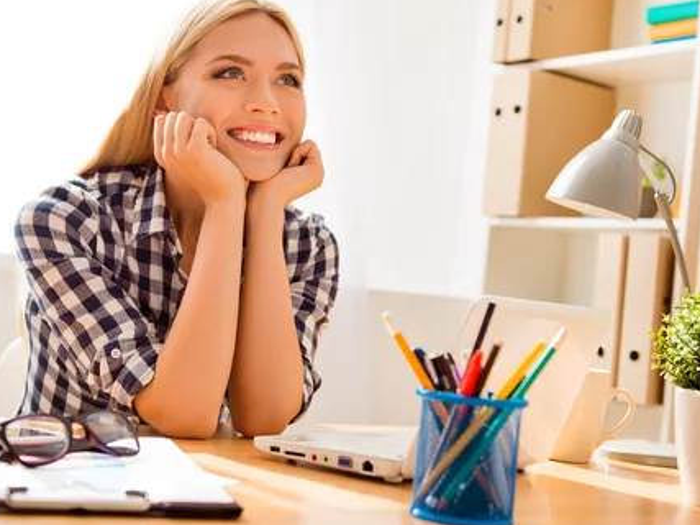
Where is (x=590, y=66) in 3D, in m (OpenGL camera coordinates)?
(0.59, 0.48, -2.75)

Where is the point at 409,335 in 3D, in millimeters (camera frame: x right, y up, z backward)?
(155, -191, -2966)

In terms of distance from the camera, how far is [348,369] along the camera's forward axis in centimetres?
282

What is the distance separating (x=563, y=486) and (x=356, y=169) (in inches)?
69.6

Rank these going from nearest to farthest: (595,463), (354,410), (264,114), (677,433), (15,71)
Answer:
(677,433) < (595,463) < (264,114) < (15,71) < (354,410)

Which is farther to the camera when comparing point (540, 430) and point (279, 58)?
point (279, 58)

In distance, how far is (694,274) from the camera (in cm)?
239

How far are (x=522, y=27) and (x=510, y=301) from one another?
5.64 ft

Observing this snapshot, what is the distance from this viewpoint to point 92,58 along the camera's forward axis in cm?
248

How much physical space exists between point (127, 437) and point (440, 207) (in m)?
2.17

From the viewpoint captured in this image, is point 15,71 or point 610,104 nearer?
point 15,71

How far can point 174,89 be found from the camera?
1.75 m

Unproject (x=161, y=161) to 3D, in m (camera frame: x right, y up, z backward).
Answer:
(-0.27, 0.14, -1.62)

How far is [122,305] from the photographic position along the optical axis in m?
1.51

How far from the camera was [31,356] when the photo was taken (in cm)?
168

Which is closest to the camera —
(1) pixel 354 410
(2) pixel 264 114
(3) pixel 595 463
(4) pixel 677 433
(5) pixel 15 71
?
(4) pixel 677 433

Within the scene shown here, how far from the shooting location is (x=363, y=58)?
2.92 metres

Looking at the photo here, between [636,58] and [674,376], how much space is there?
5.23 ft

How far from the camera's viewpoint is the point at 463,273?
311 centimetres

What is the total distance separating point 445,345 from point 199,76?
1493 millimetres

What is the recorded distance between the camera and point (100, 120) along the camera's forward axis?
8.17 feet

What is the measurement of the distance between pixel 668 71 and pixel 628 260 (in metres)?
0.50

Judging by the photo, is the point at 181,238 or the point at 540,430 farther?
the point at 181,238
